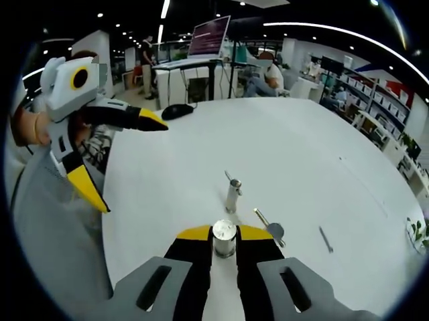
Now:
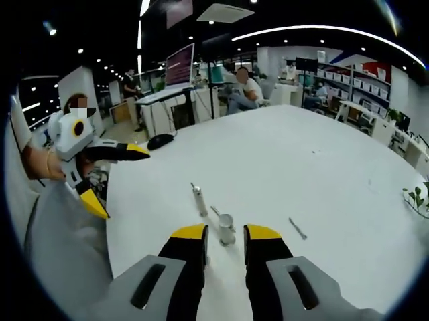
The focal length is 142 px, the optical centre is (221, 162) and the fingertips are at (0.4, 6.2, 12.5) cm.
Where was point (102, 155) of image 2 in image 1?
[105, 119]
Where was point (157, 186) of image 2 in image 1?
[170, 166]
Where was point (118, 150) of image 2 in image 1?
[127, 114]
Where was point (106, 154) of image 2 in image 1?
[110, 118]
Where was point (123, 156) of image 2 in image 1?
[132, 123]
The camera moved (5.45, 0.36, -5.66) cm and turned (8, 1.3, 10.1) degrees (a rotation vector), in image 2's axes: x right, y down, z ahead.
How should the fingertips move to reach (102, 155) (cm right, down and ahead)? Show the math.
In image 1: (105, 119)
Lens distortion: too large to triangulate
Depth by eye ≈ 20.1 cm
Right of the camera ≈ -22.7 cm
Down from the camera ≈ -1.4 cm
From the fingertips = (right, down, depth) - fingertips = (-22.7, -1.4, 20.1) - (0.4, 6.2, 12.5) = (-23.1, -7.6, 7.6) cm
Between the fingers? no
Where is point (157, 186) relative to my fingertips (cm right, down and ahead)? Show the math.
In image 1: (170, 166)
Lens distortion: too large to triangulate
Depth by eye ≈ 31.6 cm
Right of the camera ≈ -15.4 cm
Down from the camera ≈ 5.9 cm
From the fingertips = (right, down, depth) - fingertips = (-15.4, 5.9, 31.6) - (0.4, 6.2, 12.5) = (-15.8, -0.3, 19.1) cm
Between the fingers? no
